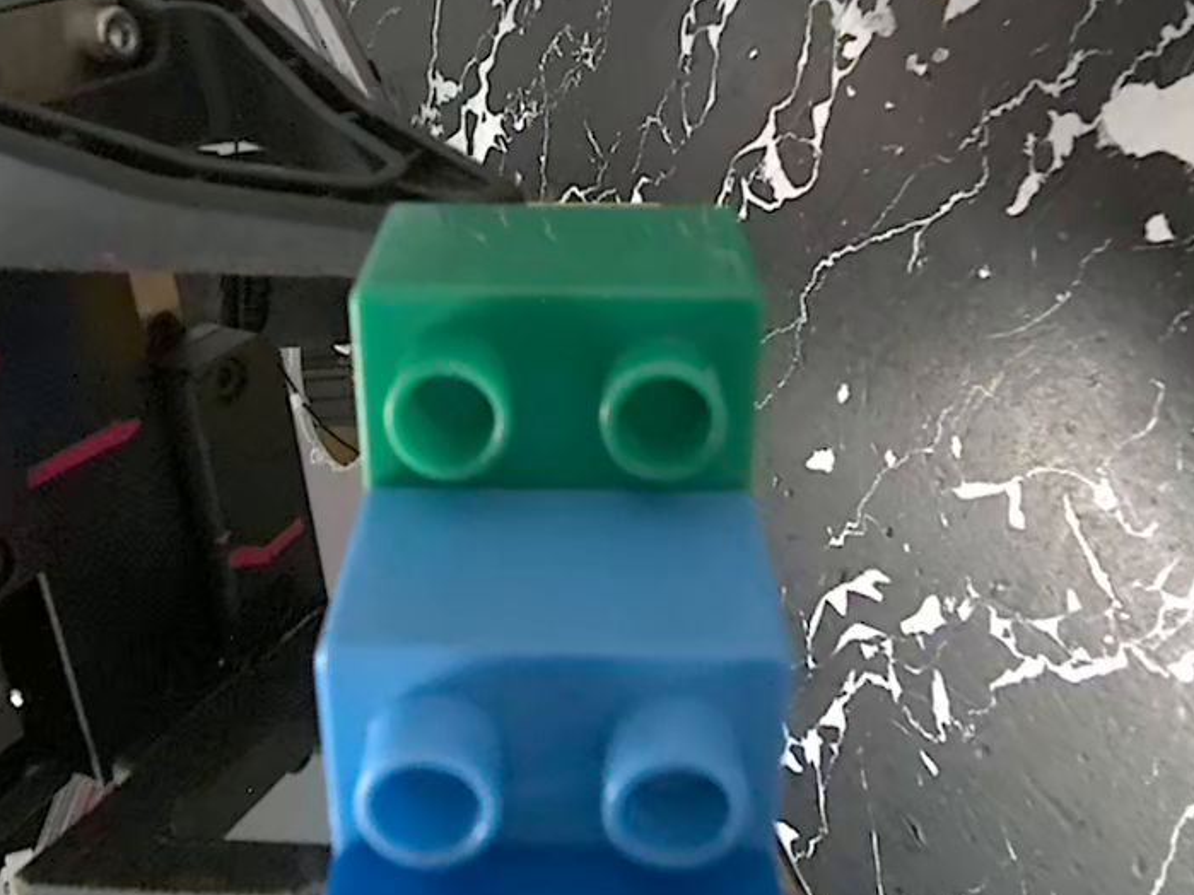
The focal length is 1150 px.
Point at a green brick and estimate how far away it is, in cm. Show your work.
Position in the image: (550, 330)
Edges: (355, 345), (758, 348)
Span in pixels = √((758 − 355)² + (348 − 345)²) = 403 px
True span ≈ 3.2 cm
Depth = focal length × true span ÷ span in pixels = 1150 × 3.2 ÷ 403 = 9.1 cm
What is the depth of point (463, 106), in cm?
47.5
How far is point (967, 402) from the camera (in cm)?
29.3
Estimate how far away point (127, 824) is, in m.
0.163
